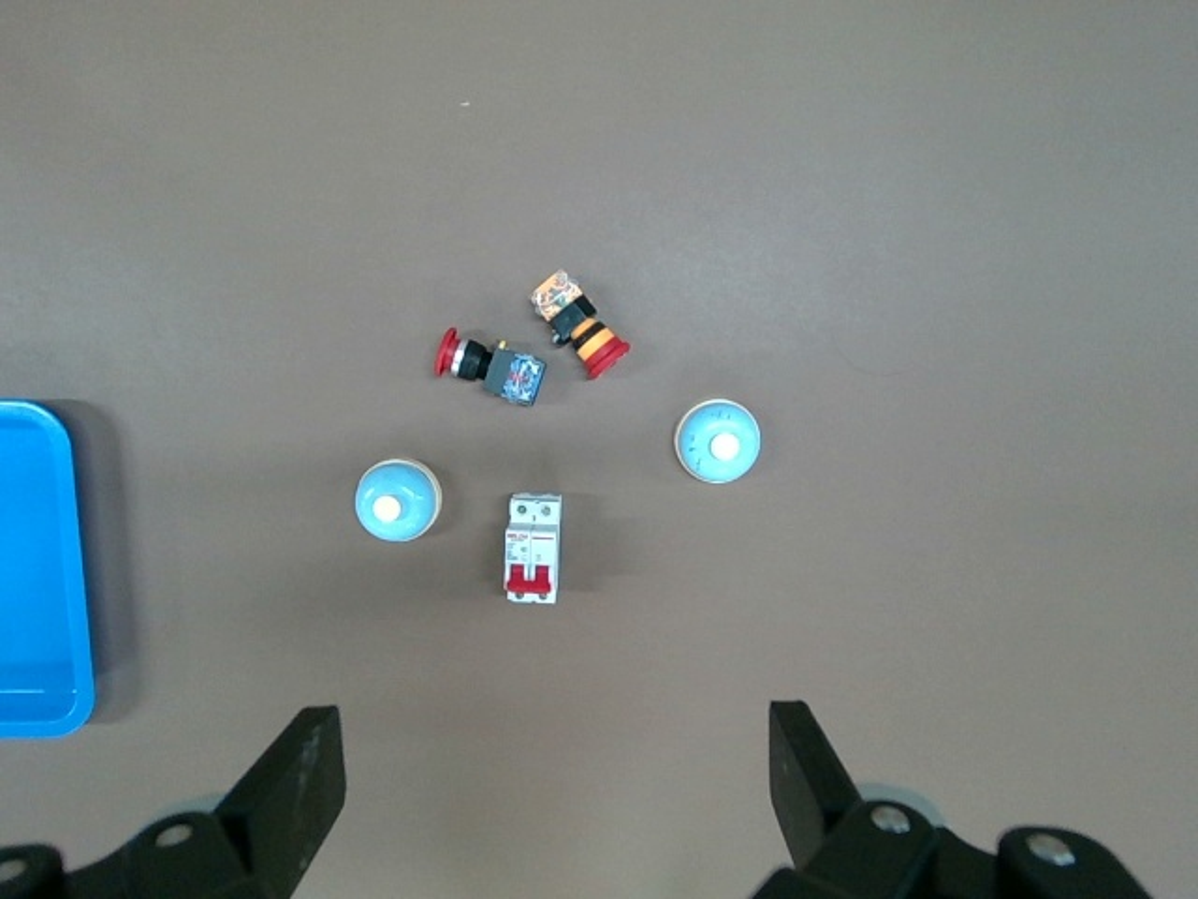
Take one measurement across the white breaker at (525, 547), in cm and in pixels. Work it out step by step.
Real size ≈ 3.6 cm
Endpoints: (505, 547), (557, 548)
Size in pixels = √((557 − 505)² + (548 − 547)²) = 52 px
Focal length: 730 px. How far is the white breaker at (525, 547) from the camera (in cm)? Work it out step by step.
Depth = focal length × real size / size in pixels = 730 × 3.6 / 52 = 50.5 cm
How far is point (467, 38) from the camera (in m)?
0.52
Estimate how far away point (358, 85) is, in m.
0.52
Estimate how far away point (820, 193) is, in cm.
53.5
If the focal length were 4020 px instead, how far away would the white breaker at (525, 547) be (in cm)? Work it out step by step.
Depth = focal length × real size / size in pixels = 4020 × 3.6 / 52 = 278.3 cm
